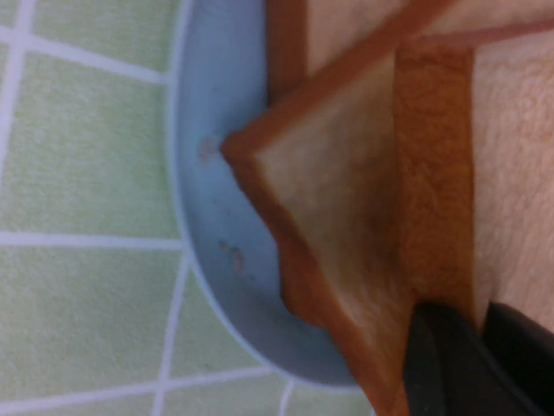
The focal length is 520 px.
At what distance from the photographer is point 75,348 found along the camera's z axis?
5.01 inches

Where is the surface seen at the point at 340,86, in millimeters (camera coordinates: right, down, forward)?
(13, -26, 111)

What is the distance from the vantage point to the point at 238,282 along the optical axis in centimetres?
14.3

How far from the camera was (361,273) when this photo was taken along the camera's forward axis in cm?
12.4

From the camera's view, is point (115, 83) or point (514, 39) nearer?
point (514, 39)

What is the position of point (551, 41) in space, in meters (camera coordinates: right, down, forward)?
(0.054, -0.032, 0.105)

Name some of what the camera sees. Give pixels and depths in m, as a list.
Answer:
- held toast slice (549, 173): 0.116 m

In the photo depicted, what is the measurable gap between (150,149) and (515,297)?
0.09 metres

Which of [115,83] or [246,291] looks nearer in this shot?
[115,83]

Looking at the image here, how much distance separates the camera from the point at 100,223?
0.407ft

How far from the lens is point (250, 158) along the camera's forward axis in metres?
0.11

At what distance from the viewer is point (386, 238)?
0.407ft

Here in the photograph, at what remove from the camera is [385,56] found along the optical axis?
0.374ft

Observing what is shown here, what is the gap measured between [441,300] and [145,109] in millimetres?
80

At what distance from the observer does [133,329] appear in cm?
13.6

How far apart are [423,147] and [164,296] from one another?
0.08 m

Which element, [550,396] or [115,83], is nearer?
[550,396]

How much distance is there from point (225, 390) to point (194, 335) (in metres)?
0.02
